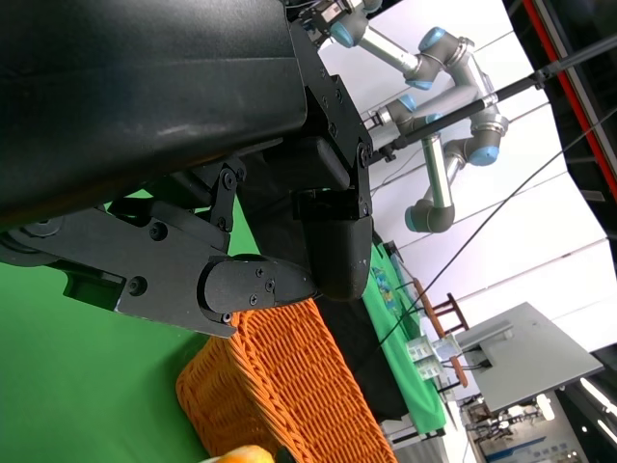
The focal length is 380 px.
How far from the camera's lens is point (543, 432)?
13.435 ft

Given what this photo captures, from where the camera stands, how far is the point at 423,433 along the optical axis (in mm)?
903

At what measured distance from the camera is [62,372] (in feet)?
0.72

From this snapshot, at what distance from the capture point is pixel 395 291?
4.069 ft

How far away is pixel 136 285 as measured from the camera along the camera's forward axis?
0.10 meters

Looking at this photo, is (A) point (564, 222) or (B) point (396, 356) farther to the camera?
(A) point (564, 222)

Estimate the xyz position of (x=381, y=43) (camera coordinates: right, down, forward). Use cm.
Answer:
(24.2, -68.4, 136.5)

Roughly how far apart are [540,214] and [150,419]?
75.37 inches

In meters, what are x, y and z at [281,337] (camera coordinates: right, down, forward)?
(-0.035, 0.113, 0.410)

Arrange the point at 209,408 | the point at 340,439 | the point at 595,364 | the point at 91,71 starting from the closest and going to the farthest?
the point at 91,71 < the point at 209,408 < the point at 340,439 < the point at 595,364

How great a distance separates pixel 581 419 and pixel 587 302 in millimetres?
3130

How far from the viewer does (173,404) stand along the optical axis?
11.10 inches

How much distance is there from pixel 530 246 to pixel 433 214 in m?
0.69

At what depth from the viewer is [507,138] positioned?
5.619 feet

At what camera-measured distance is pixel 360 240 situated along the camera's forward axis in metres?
0.18

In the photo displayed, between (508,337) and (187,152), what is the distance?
1.51 m

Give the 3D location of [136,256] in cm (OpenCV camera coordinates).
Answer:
(-4.8, 0.6, 10.2)

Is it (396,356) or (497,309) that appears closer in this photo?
(396,356)

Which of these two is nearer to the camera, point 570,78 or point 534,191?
point 534,191

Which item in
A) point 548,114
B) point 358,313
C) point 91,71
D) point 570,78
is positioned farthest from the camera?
point 570,78

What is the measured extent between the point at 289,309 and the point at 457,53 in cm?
140.0

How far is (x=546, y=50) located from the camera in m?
2.92

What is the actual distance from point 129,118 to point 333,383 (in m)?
0.40
